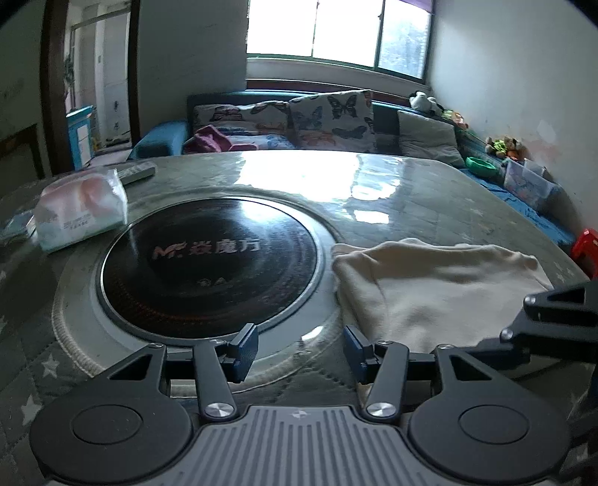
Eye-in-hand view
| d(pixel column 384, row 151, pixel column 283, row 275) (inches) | 77.9 |
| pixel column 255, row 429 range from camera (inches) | 2.1 |
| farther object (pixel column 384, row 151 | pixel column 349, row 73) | pixel column 349, row 73 |
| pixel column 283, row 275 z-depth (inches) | 9.7 |
